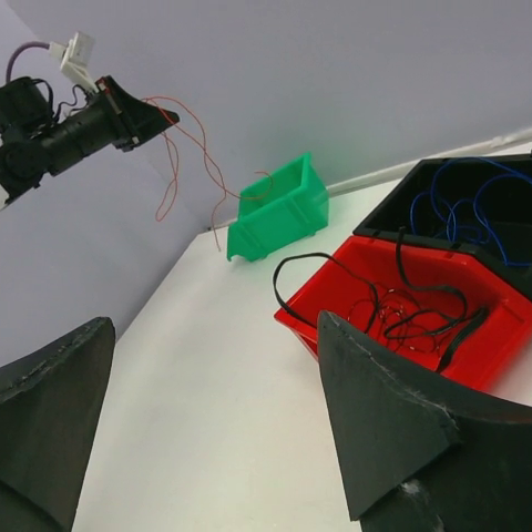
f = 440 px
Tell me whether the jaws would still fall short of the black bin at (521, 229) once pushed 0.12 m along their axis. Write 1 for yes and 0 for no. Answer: 1
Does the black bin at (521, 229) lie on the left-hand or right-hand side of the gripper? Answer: Right.
